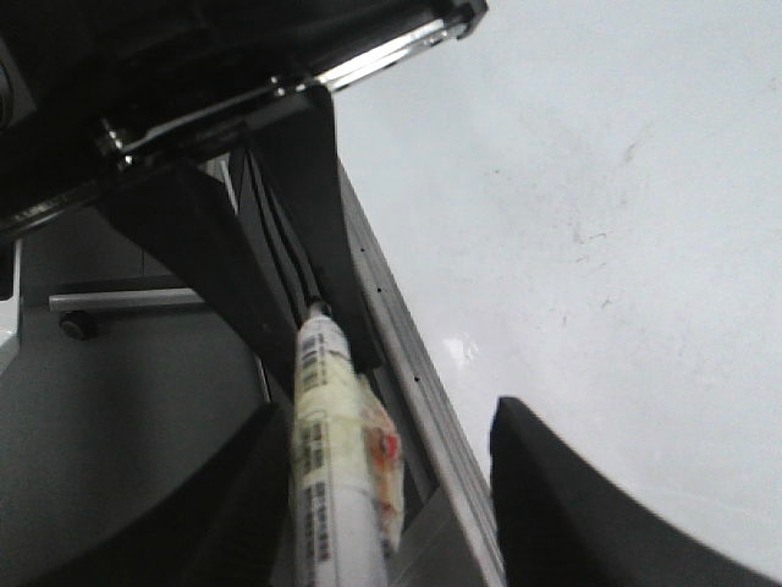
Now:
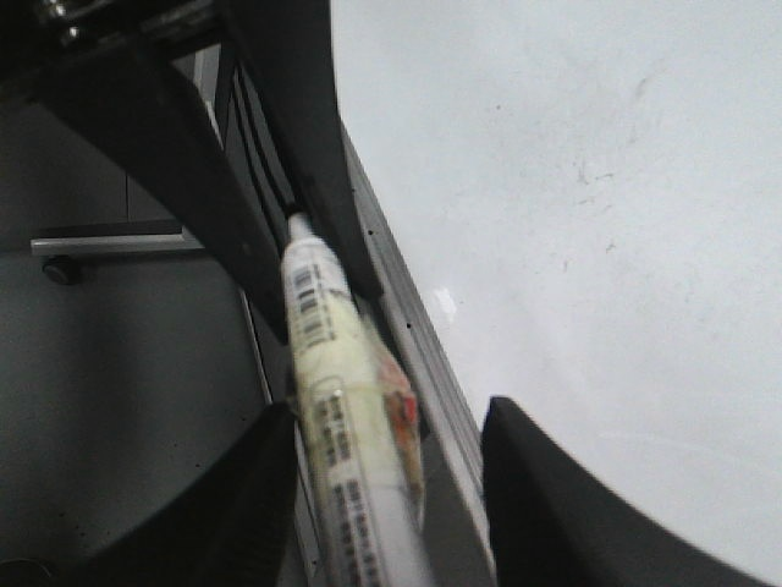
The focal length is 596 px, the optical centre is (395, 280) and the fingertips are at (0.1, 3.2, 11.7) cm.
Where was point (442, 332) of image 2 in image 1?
[449, 385]
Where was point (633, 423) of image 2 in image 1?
[632, 473]
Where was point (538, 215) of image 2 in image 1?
[537, 273]
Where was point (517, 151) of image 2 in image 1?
[515, 212]
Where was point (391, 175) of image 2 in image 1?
[397, 236]
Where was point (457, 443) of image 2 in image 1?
[465, 494]
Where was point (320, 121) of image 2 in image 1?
[327, 217]
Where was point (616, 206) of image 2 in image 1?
[610, 263]
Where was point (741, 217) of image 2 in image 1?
[728, 273]
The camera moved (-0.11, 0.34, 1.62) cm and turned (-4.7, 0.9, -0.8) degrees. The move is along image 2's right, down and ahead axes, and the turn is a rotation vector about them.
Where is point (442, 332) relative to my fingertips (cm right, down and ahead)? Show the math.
In image 1: (449, 385)
Lens distortion: small
Without the rotation = (449, 385) rotated by (4.7, -0.9, 0.8) degrees = (438, 336)
Parallax in x = 438 - 442 = -4 px, too small to triangulate
Estimated depth ~ 28.7 cm
Right of the camera = (x - centre x) * depth / focal length = (442 - 395) * 28.7 / 596 = 2.3 cm
Down from the camera = (y - centre y) * depth / focal length = (332 - 280) * 28.7 / 596 = 2.5 cm
Offset = (right, down, depth) - fingertips = (2.3, 2.5, 28.7) - (0.1, 3.2, 11.7) = (2.2, -0.7, 17.0) cm
Between the fingers? no
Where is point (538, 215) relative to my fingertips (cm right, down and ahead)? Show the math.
In image 1: (537, 273)
Lens distortion: small, but the shift is too small to rely on once the turn is undone
Estimated depth ~ 28.8 cm
Right of the camera = (x - centre x) * depth / focal length = (538 - 395) * 28.8 / 596 = 6.9 cm
Down from the camera = (y - centre y) * depth / focal length = (215 - 280) * 28.8 / 596 = -3.1 cm
Offset = (right, down, depth) - fingertips = (6.9, -3.1, 28.8) - (0.1, 3.2, 11.7) = (6.8, -6.3, 17.1) cm
Between the fingers? no
